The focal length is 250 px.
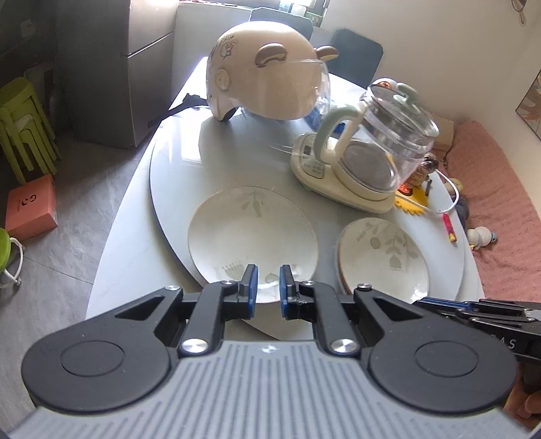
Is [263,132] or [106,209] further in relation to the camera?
[106,209]

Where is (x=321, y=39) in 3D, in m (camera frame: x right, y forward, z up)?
(0.328, 1.312, 1.095)

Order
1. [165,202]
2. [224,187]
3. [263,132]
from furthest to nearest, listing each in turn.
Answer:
[263,132] → [224,187] → [165,202]

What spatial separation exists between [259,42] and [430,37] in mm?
1614

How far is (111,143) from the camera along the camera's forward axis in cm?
136.8

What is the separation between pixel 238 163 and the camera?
1.607 ft

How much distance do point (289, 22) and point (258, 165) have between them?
1.114 metres

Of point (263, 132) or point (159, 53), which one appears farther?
point (159, 53)

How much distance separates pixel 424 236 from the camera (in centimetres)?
51.0

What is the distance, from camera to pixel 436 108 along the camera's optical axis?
5.136ft

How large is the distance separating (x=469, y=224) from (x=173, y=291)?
69.41 inches

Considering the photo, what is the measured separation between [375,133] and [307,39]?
3.843ft

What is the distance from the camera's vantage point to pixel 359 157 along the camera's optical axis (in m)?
0.478

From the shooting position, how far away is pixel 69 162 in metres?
1.261

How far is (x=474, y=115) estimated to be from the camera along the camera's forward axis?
151.1 centimetres

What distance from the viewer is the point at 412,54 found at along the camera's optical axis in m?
1.296

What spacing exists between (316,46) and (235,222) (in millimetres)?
1469

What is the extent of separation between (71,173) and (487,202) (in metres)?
2.680

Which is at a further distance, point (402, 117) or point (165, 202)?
point (165, 202)

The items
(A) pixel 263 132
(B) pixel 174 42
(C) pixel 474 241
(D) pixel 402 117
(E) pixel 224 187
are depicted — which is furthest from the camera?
(B) pixel 174 42

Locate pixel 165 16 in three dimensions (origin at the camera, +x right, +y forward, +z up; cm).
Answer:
(-57.7, 102.6, 110.5)

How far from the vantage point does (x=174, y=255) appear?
37.3cm

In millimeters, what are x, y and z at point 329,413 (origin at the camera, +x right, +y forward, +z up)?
(12, 38, -39)
